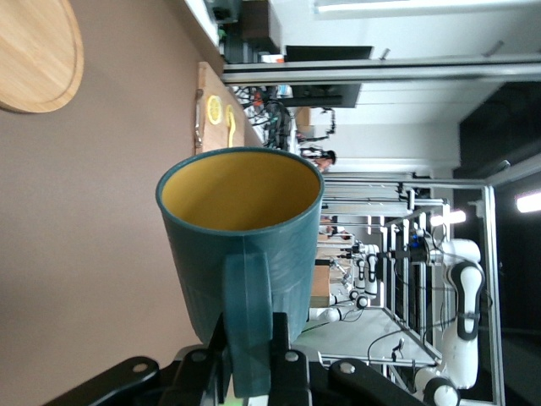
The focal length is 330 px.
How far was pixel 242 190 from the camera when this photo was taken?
18.9 centimetres

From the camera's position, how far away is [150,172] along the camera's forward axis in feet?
1.59

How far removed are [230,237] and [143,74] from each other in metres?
0.42

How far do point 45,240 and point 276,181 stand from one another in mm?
245

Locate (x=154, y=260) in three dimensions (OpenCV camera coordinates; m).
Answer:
(-0.181, 0.081, 0.498)

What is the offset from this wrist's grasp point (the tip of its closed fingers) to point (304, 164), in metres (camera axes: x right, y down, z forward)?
(0.027, -0.084, 0.004)

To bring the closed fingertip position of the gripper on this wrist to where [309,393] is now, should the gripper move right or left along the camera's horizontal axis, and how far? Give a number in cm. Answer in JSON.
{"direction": "right", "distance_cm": 2.1}

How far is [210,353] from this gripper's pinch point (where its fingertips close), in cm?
4.7

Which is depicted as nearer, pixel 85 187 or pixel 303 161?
pixel 303 161

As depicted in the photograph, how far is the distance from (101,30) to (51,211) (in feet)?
0.71

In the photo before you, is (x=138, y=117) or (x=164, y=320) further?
(x=164, y=320)

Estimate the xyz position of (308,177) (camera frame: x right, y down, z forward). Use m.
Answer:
(0.018, -0.015, 0.168)

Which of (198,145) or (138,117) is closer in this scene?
(138,117)

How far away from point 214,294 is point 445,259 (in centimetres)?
118.7

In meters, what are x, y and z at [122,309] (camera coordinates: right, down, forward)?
(-0.194, 0.133, 0.422)

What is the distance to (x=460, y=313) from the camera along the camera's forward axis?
42.10 inches

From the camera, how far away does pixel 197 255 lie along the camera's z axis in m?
0.13

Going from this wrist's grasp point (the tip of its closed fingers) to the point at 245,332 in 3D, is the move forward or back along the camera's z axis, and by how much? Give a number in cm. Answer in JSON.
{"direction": "back", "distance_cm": 4.6}

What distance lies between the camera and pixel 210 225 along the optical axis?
0.613ft

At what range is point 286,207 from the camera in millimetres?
187

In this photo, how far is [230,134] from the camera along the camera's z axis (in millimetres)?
812

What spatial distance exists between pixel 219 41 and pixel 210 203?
72.1cm

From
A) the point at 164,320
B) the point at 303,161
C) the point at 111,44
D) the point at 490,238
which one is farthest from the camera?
the point at 490,238

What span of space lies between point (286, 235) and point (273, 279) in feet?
0.07

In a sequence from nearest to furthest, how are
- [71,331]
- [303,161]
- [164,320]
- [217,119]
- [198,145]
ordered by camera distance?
[303,161], [71,331], [164,320], [198,145], [217,119]

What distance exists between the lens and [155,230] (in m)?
0.50

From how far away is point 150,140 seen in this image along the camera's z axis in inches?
18.89
